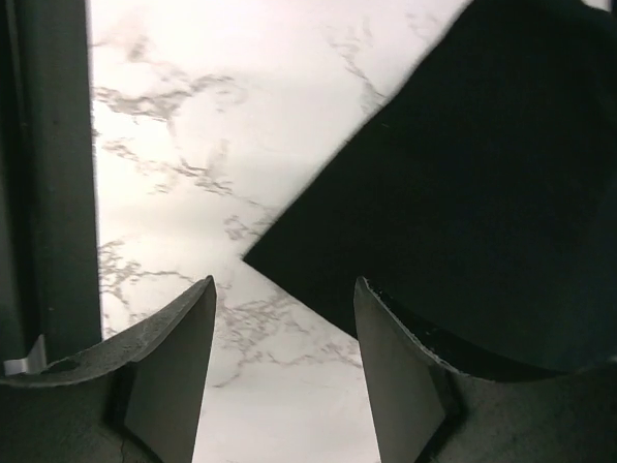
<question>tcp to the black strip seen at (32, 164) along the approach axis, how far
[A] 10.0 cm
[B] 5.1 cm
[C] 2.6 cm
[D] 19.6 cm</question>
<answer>B</answer>
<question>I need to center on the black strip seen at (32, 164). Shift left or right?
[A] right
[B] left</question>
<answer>B</answer>
